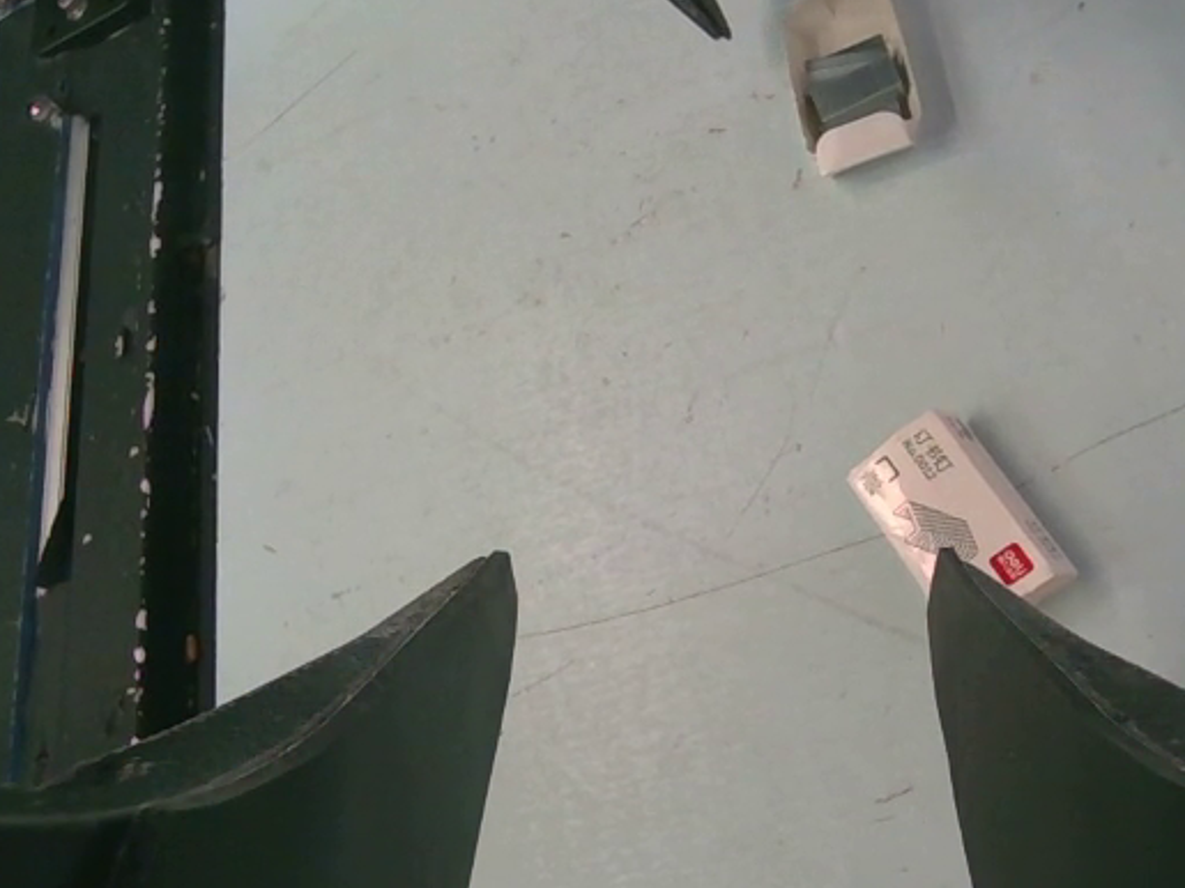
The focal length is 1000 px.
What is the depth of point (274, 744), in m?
0.081
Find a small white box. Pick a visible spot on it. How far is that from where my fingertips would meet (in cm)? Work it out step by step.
Where the fingertips would meet: pixel (717, 582), depth ≈ 14.9 cm
Small white box: pixel (939, 498), depth ≈ 25.5 cm
Ahead = object depth - fingertip depth = 25.5 - 14.9 = 10.6 cm
Right of the fingertips ≈ 5.6 cm
Down from the fingertips ≈ -1.0 cm
Straight-line distance = sqrt(ahead^2 + right^2 + down^2) = sqrt(10.6^2 + 5.6^2 + (-1.0)^2) = 12.0 cm
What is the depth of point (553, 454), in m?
0.323
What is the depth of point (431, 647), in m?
0.108
